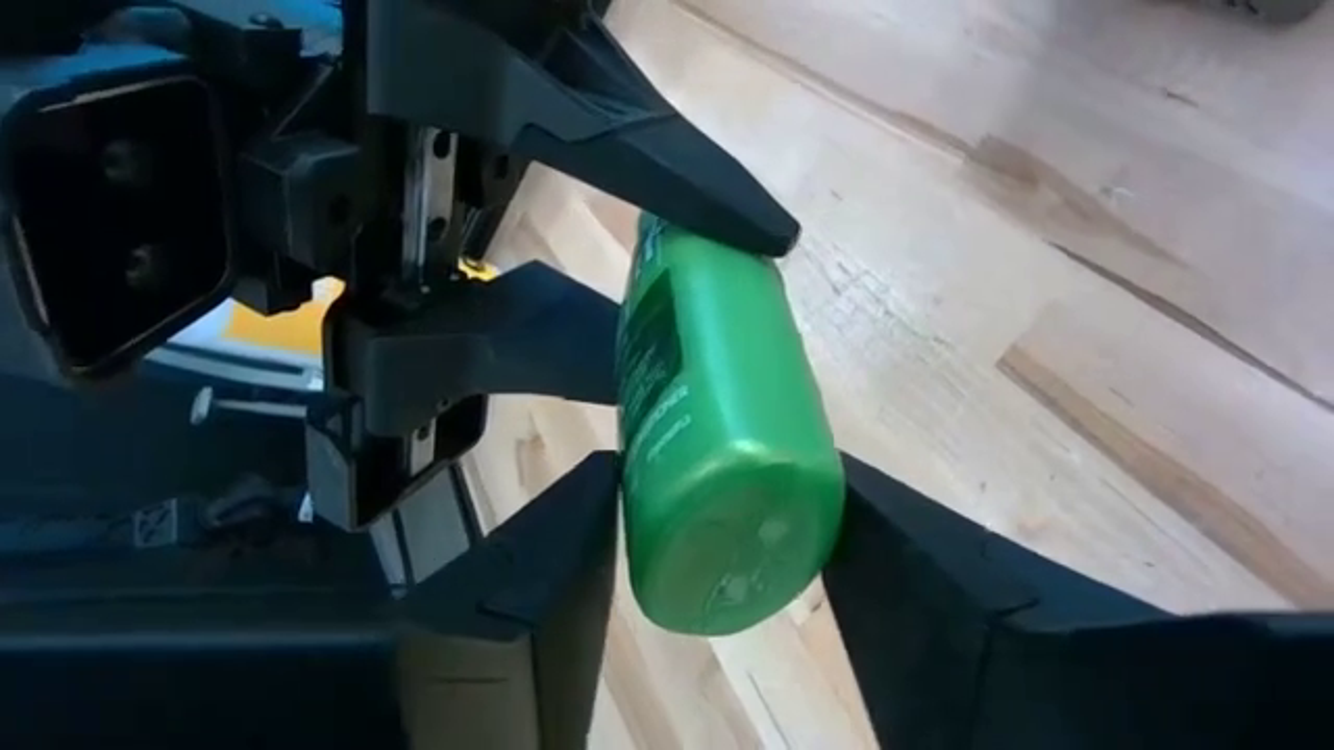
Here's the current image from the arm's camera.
> Does the green tube surpass 55 mm in width?
No.
